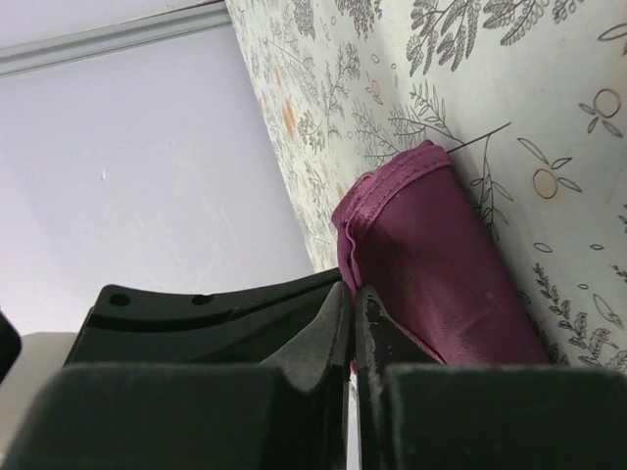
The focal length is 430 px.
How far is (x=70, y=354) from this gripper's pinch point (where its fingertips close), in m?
0.105

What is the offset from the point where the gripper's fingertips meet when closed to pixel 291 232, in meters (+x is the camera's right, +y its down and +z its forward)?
(-0.053, -0.024, 0.635)

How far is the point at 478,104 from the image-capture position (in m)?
0.117

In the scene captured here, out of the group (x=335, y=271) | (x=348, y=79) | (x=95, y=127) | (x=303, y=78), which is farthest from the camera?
(x=95, y=127)

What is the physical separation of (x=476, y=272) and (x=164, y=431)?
115mm

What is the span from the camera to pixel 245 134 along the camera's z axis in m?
0.751

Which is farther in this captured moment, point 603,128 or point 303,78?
point 303,78

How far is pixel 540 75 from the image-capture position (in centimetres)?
9.1

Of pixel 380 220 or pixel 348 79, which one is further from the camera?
pixel 348 79

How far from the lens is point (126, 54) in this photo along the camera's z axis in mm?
710

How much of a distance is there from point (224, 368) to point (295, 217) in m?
0.748

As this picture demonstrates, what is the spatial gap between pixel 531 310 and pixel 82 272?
29.88 inches

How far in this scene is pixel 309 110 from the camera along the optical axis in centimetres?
34.2

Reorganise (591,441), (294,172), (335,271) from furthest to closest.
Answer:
(294,172), (335,271), (591,441)

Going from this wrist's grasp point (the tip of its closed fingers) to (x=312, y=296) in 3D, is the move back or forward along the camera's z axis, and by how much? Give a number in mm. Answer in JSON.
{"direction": "forward", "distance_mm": 23}

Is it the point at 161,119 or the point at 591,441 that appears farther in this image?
the point at 161,119

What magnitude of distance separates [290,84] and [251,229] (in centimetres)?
42.2

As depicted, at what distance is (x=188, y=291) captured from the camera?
0.769 metres

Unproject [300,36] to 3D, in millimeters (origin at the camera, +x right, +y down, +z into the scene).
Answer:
(-8, -134, 289)

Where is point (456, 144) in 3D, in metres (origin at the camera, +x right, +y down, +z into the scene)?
(0.047, -0.030, 0.137)

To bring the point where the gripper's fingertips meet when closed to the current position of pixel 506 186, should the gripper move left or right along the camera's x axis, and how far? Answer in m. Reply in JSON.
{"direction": "right", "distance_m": 0.041}

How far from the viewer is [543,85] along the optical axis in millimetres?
91

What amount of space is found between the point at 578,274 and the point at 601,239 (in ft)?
0.046

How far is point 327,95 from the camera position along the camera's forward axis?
10.76 inches

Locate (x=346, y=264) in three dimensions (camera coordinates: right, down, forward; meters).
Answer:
(0.012, 0.011, 0.149)

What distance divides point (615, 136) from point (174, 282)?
29.71 inches

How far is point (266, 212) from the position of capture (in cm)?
77.3
